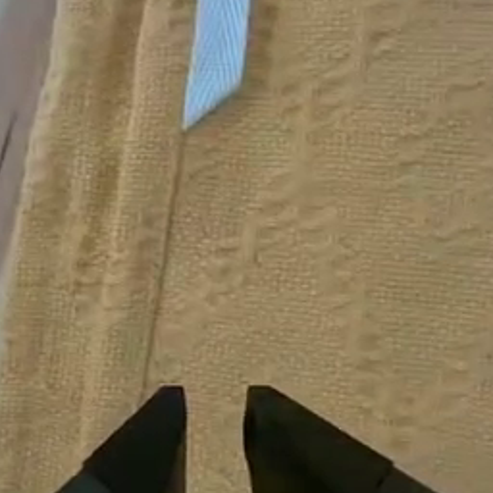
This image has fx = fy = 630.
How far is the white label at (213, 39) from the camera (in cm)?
17.3
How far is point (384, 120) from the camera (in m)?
0.154
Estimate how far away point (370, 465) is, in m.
0.075
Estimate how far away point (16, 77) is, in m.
0.175
